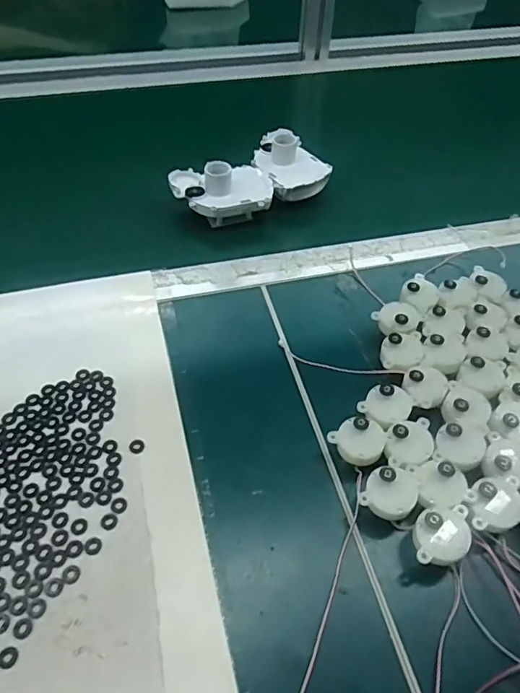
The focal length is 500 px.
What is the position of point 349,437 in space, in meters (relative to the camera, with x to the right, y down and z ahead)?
(0.062, 0.062, 0.342)

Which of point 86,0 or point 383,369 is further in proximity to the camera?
point 86,0

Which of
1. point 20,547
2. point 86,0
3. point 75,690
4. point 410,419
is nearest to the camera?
point 75,690

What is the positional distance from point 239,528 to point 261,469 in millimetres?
44

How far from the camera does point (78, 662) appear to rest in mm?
275

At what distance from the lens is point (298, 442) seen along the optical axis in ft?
1.195

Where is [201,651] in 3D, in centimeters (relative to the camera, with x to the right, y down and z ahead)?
(-3.3, 17.3, 28.1)

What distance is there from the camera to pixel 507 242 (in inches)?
20.11

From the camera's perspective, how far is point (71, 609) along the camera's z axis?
29.2cm

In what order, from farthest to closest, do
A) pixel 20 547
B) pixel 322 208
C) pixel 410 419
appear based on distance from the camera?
1. pixel 322 208
2. pixel 410 419
3. pixel 20 547

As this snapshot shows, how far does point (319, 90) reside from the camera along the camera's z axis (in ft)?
2.733

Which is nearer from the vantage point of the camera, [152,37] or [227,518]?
[227,518]

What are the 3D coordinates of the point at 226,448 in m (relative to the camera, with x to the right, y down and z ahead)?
(-0.024, 0.075, 0.362)

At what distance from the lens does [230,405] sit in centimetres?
38.5

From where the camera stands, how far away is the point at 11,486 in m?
0.336

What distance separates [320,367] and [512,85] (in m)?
0.741

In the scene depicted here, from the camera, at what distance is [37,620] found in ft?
0.943

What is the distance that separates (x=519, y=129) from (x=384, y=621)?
0.867 m

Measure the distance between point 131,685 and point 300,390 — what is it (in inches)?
8.67

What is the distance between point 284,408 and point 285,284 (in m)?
0.139

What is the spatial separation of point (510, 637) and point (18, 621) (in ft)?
0.948

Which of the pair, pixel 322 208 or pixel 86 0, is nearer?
pixel 322 208

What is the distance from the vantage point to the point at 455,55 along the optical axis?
2.802 feet
